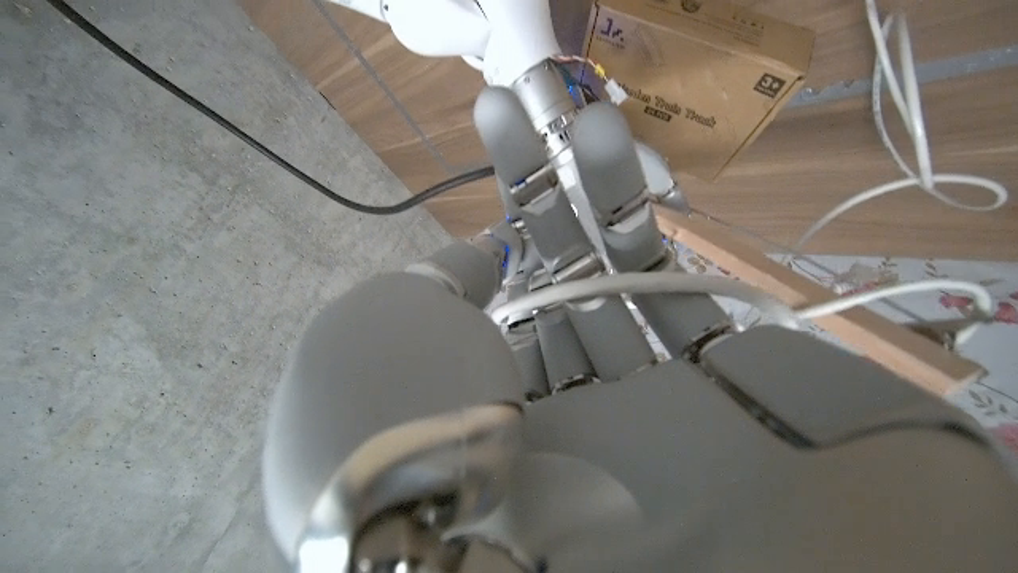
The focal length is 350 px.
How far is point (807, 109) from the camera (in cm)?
40.0
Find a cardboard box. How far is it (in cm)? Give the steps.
Location: (705, 61)
Endpoints: (586, 48), (777, 111)
Apparent size = sqrt((777 - 586)^2 + (111 - 48)^2) = 201 px
True size: about 20.3 cm
Depth = focal length * true size / apparent size = 350 * 20.3 / 201 = 35.3 cm
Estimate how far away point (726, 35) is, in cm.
33.5
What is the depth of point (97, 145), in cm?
63.5
